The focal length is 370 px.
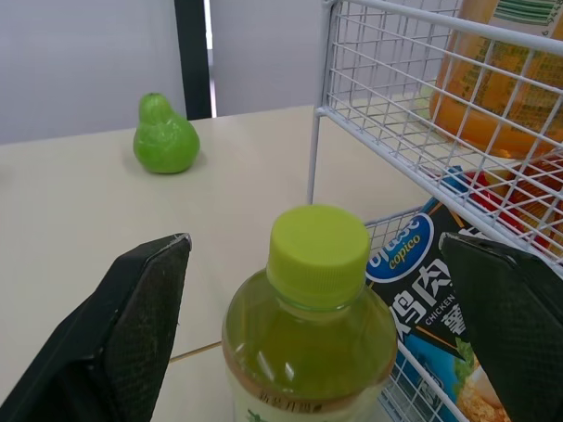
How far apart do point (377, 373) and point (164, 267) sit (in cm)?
7.5

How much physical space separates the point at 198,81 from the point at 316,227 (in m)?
0.601

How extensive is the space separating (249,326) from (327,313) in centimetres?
3.1

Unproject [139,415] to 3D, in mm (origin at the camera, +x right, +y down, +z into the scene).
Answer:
(-26, 37, 66)

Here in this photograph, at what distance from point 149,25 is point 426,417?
62.1 centimetres

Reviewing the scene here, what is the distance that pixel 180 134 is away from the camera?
0.399m

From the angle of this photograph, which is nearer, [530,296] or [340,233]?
[530,296]

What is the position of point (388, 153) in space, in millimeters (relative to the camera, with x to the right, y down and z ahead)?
(48, -26, 165)

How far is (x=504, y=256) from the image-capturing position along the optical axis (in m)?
0.076

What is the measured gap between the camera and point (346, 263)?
0.097m

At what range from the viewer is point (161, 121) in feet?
1.293

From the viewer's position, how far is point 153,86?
0.622 meters

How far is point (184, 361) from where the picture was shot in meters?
0.226

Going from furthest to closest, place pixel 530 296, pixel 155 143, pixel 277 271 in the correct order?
pixel 155 143
pixel 277 271
pixel 530 296

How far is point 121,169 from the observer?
0.415 meters

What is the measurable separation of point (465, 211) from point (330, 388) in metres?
0.077

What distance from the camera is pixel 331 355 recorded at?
109 mm

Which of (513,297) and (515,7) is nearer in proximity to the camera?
(513,297)

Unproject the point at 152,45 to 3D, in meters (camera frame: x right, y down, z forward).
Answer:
(-0.209, -0.267, 0.585)

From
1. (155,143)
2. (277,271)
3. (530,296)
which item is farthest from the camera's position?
(155,143)

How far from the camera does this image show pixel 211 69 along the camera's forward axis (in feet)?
2.139

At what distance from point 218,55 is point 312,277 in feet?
2.073
